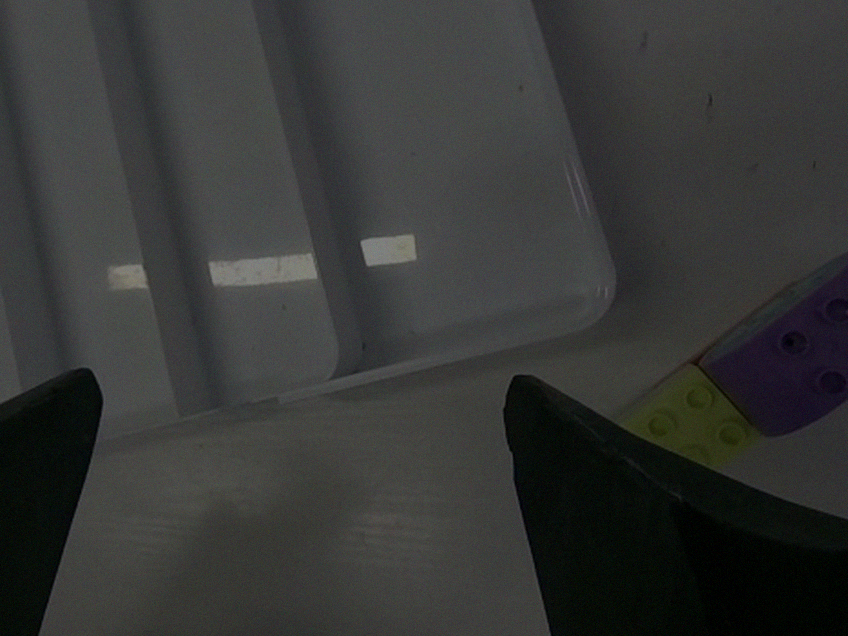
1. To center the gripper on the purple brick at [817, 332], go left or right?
Right.
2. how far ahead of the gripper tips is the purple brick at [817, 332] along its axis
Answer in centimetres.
5.3 centimetres.
